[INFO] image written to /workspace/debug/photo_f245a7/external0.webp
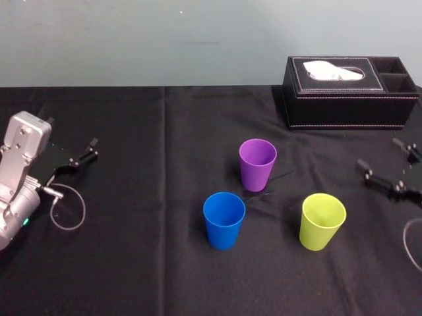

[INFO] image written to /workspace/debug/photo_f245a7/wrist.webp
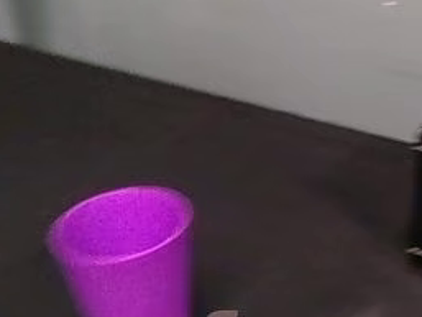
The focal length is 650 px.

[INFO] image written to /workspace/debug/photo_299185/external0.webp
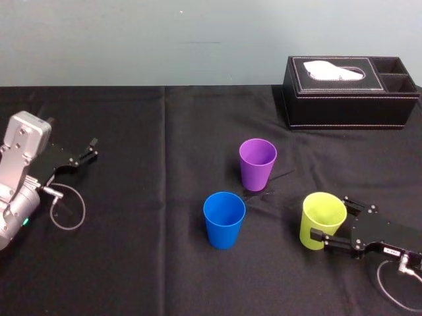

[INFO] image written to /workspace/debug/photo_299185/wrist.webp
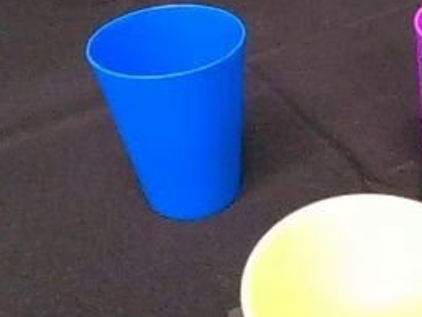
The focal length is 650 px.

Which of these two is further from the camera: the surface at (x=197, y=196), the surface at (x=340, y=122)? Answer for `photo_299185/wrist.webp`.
The surface at (x=340, y=122) sits farther back.
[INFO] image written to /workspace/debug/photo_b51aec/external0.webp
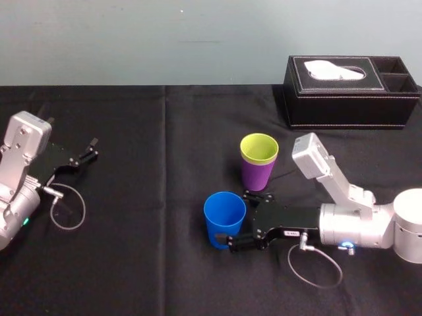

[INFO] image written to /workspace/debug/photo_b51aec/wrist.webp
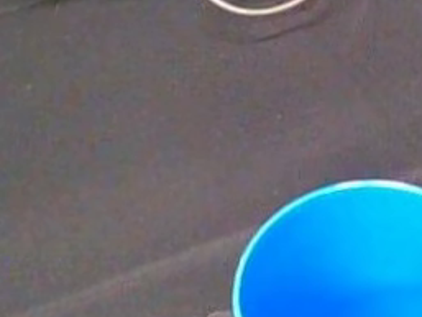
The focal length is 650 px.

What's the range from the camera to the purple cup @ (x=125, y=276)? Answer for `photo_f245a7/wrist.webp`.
30.8 centimeters.
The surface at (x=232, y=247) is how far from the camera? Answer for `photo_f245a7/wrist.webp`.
44.1 centimeters from the camera.
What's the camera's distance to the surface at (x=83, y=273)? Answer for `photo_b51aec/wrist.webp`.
It's roughly 28.8 centimeters from the lens.
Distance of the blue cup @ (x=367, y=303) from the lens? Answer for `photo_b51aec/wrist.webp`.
The depth is 20.2 centimeters.
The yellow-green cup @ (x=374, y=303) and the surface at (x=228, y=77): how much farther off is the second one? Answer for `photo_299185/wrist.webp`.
It's 7.5 centimeters farther away.
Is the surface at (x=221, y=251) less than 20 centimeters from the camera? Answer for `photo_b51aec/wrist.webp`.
No
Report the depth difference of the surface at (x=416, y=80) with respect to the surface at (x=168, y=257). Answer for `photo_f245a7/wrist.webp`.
48.8 centimeters.
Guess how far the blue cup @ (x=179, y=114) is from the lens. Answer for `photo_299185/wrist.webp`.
Its depth is about 25.7 centimeters.
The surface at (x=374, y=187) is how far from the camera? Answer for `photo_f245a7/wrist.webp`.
Close to 48.5 centimeters.
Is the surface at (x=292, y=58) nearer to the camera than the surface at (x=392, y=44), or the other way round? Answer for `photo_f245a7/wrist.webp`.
That would be the surface at (x=392, y=44).
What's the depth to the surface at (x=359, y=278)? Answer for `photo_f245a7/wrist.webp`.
Its depth is about 39.6 centimeters.
